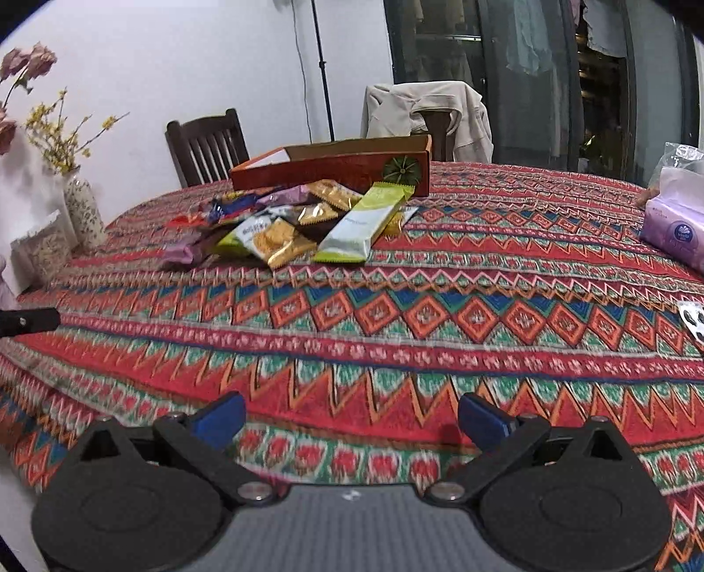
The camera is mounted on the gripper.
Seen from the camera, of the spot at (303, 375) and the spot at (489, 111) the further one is the spot at (489, 111).
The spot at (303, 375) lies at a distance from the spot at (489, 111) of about 208.5 cm.
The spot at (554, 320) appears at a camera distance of 20.7 cm.
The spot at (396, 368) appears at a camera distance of 19.4 cm.
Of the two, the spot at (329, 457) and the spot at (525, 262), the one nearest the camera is the spot at (329, 457).
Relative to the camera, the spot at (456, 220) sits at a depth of 36.5 cm.
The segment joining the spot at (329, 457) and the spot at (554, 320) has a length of 18.2 cm.
